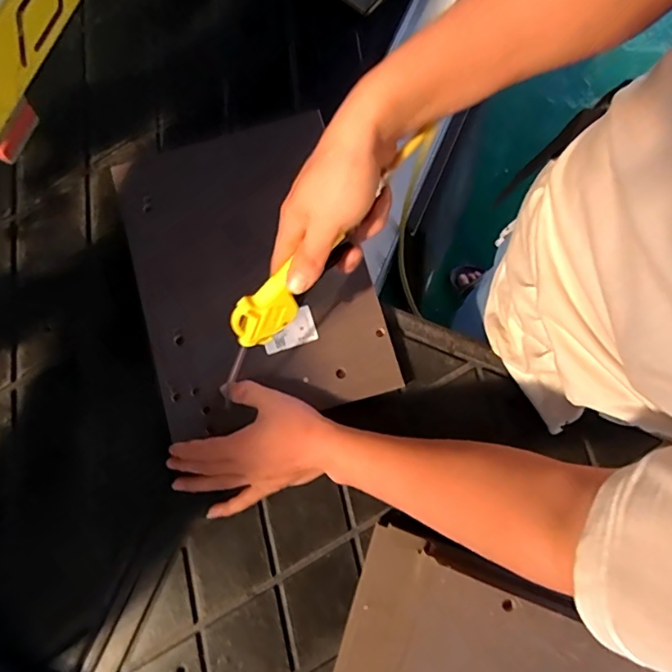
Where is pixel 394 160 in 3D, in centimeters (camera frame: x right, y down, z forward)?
(4.4, -13.5, 37.7)

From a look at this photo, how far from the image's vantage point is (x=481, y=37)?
327 mm

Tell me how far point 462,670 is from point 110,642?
365 mm

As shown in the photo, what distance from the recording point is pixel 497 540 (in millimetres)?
358

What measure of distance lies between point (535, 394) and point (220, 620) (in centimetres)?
40.9

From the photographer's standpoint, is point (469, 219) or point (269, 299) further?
point (469, 219)

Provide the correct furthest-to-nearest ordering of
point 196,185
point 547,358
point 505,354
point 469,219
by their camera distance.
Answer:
1. point 469,219
2. point 196,185
3. point 505,354
4. point 547,358

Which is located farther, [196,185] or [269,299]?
[196,185]

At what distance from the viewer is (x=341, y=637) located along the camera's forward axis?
516 millimetres

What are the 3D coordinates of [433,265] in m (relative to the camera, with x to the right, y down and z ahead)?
(0.286, -0.208, 1.453)

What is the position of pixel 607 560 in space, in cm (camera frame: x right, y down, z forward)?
(14.1, 11.6, 25.8)

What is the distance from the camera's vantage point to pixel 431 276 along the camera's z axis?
145.3 cm

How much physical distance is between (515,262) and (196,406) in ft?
1.23

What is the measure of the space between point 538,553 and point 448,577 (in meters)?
0.10

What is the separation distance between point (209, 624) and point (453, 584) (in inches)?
10.87

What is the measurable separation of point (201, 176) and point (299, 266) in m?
0.29

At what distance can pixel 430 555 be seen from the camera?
17.08 inches

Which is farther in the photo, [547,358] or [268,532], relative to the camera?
[268,532]

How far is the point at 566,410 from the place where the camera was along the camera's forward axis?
19.76 inches

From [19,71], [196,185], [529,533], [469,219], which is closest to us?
[529,533]

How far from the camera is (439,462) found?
1.333 feet

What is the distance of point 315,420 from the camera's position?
50.5cm

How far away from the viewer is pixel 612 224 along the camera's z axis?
309mm
